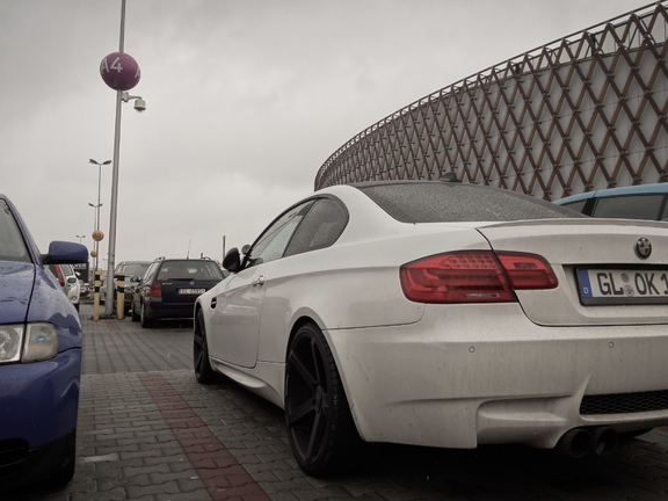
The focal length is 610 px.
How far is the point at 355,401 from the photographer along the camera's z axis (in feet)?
7.92

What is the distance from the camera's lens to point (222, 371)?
4.55m

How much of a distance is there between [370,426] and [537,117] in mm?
32328

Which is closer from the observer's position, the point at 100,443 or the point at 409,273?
the point at 409,273

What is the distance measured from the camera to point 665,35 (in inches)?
1028

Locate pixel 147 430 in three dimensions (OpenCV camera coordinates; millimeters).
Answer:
(-1152, 1117, 3780)

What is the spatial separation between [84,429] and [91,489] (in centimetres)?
124

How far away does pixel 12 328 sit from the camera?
2310 millimetres

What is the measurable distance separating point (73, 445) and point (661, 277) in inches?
97.1

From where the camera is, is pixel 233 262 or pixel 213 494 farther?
pixel 233 262

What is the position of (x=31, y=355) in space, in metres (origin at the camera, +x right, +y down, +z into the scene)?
(-1.14, 0.40, 2.31)

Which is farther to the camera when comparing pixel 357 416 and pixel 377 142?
pixel 377 142

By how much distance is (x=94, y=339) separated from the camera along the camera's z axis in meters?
10.5

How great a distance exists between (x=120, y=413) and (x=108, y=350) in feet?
15.3

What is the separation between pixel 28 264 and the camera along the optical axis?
305 cm

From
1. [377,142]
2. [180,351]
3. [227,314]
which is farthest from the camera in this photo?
[377,142]

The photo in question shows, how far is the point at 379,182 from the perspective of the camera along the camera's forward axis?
10.7ft

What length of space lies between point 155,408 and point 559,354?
324cm

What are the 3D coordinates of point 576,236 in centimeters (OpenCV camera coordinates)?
(91, -5, 226)

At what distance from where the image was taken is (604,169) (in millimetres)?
27694

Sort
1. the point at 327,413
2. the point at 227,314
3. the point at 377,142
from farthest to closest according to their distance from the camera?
the point at 377,142
the point at 227,314
the point at 327,413

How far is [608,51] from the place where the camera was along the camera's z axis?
92.8 feet

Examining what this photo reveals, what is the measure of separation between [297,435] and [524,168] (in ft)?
104
